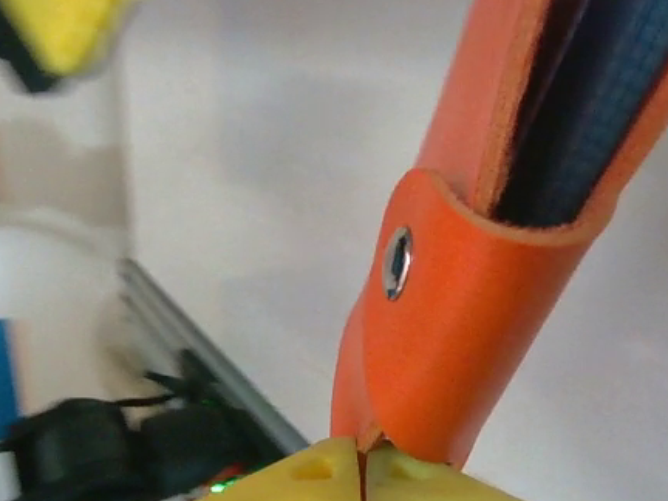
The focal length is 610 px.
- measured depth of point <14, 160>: 25 inches.
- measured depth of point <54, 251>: 27 inches.
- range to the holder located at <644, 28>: 2 inches.
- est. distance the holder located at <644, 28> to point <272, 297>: 13 inches.
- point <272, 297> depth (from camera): 15 inches.
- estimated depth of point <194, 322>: 21 inches.
